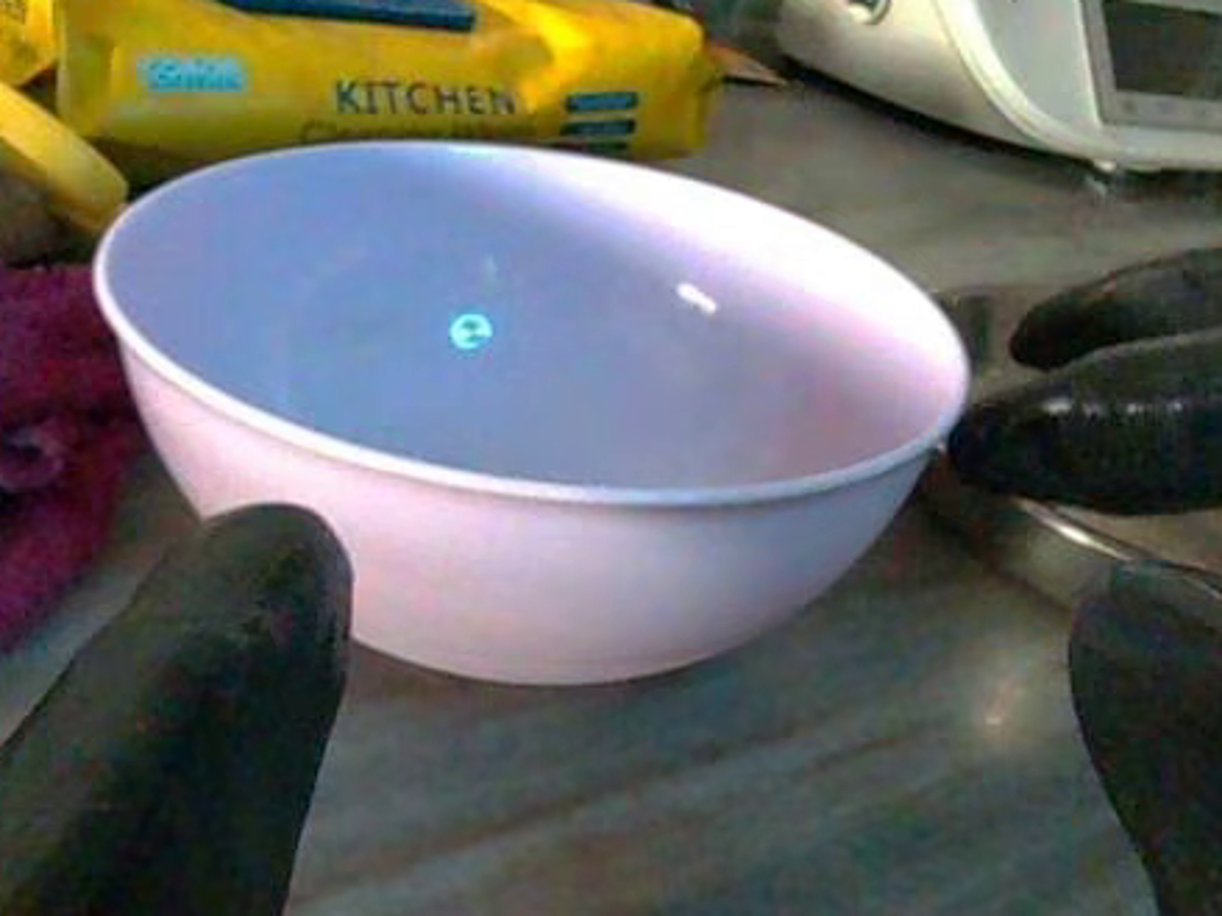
(1) Would you say the bowl is wider than 10 in? Answer yes or no.
Solution: No.
(2) What distance is the bowl from the camera at?
Solution: Around 9.4 in.
